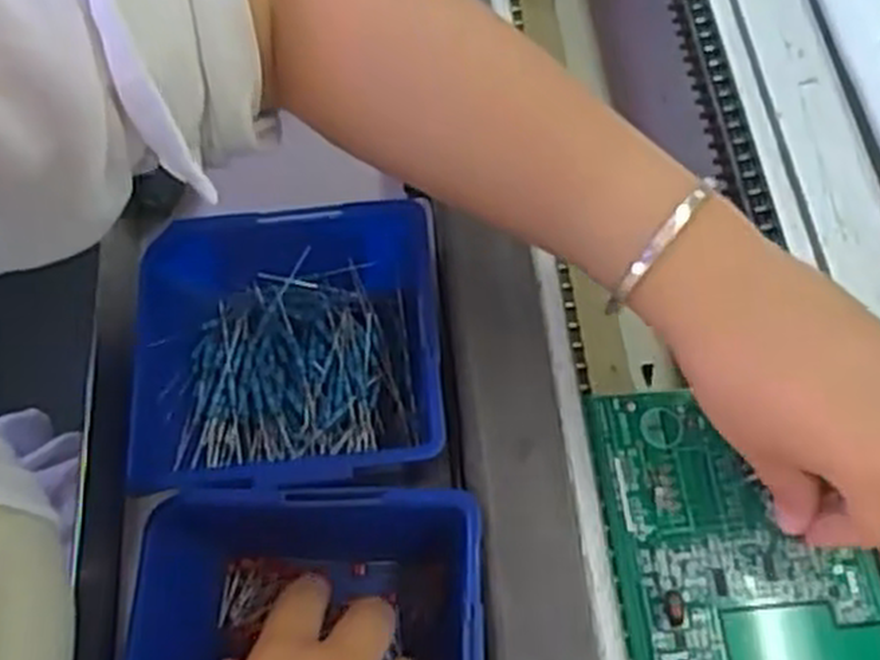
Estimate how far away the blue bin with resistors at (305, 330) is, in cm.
42.2
